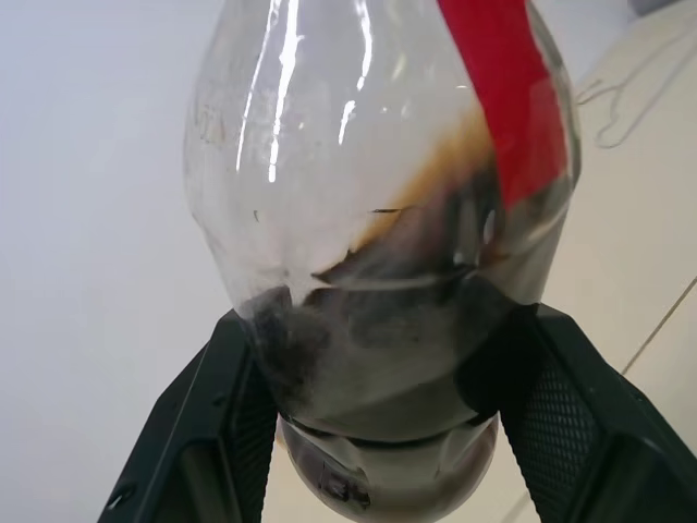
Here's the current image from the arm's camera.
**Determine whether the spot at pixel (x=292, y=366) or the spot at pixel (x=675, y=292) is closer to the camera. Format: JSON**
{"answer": "spot at pixel (x=292, y=366)"}

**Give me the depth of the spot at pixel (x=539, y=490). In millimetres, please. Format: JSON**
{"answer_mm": 69}

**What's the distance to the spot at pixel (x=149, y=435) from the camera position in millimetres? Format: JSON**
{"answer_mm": 61}

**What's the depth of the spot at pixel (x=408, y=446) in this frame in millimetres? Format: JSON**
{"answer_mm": 74}

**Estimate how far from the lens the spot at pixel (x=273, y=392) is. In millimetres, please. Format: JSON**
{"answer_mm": 72}

